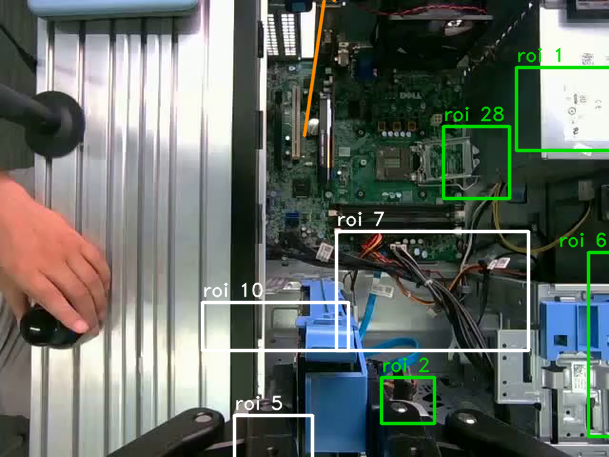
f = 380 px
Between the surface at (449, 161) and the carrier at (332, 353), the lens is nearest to the carrier at (332, 353).
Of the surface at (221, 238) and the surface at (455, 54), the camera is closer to the surface at (455, 54).
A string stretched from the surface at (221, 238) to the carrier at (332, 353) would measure 0.364 meters.
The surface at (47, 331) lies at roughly 0.415 meters from the camera.
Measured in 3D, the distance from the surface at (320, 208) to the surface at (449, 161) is 0.166 meters.
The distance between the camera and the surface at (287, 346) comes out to 0.464 meters.
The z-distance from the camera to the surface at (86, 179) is 0.475 meters.
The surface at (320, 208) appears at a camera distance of 0.455 meters.
